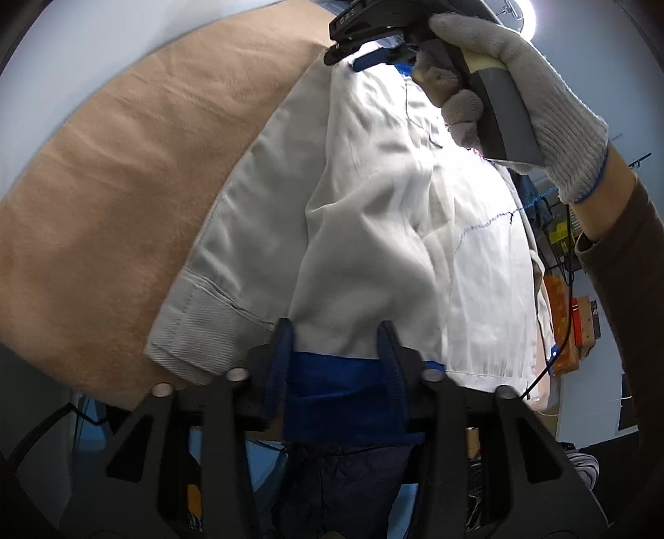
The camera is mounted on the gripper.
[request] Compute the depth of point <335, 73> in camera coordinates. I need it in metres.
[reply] 0.222 m.
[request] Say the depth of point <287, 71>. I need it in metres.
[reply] 0.226 m.
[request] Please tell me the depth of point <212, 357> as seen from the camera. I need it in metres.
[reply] 0.106 m.
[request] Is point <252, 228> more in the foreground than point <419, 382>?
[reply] No.
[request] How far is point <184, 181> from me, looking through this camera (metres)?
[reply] 0.134 m.
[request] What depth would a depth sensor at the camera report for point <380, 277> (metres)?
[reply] 0.131 m.
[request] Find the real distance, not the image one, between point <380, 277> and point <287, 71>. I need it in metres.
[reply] 0.254 m.
